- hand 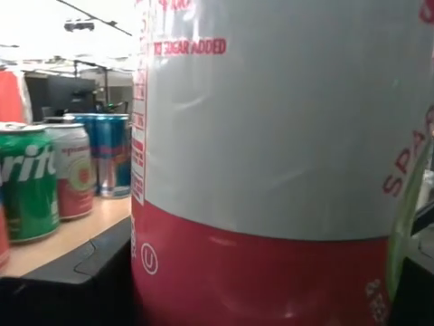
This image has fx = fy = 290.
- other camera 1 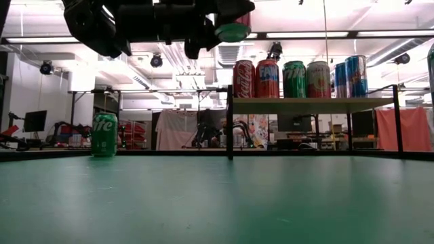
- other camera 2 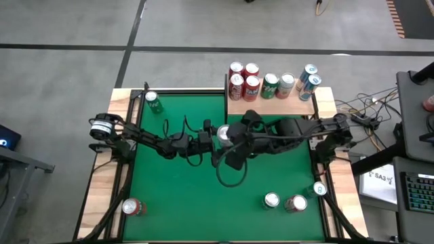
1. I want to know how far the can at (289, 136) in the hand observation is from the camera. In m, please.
0.049 meters
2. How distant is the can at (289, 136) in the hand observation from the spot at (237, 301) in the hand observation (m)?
0.032 meters
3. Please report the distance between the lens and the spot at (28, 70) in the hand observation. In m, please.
4.484 meters
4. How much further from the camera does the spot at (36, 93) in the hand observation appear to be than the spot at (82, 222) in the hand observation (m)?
3.984 meters
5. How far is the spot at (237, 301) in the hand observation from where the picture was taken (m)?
0.055 meters
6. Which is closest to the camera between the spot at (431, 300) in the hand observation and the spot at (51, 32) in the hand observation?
the spot at (431, 300) in the hand observation
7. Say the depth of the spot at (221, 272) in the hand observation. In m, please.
0.055 meters
